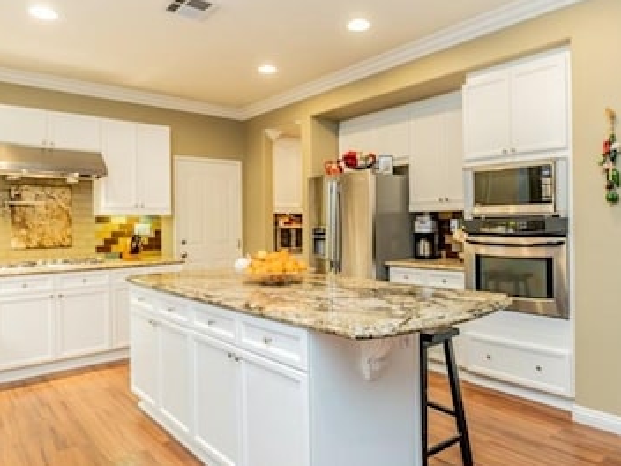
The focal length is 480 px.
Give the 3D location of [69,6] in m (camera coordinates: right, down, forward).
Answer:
(-1.50, -1.42, 2.97)

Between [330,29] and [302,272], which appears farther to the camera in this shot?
[330,29]

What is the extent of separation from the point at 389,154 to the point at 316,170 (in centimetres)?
78

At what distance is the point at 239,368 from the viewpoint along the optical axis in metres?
2.13

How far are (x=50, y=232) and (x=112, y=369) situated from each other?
1.42 m

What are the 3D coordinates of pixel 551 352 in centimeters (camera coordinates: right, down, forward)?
(154, 75, 303)

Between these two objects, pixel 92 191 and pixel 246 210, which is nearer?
pixel 92 191

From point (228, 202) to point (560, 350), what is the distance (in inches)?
153

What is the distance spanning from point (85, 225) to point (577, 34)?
175 inches

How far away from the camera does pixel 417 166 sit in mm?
4243

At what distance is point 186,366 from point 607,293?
7.91ft

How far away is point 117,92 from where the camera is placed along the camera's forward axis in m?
4.78

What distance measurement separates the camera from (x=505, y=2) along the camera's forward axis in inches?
116

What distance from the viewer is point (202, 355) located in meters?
2.41

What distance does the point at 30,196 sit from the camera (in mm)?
4435

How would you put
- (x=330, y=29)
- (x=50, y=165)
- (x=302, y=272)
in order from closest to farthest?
(x=302, y=272)
(x=330, y=29)
(x=50, y=165)

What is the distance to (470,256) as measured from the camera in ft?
11.1

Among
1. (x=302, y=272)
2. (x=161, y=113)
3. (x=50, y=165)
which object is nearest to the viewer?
(x=302, y=272)

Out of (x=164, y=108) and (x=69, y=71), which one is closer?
(x=69, y=71)

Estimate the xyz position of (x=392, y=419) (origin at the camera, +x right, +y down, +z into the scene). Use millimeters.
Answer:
(348, 782, 2033)

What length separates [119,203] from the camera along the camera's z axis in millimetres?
4709

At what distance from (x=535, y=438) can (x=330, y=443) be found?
1547mm

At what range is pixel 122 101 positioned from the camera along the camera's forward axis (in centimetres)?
487
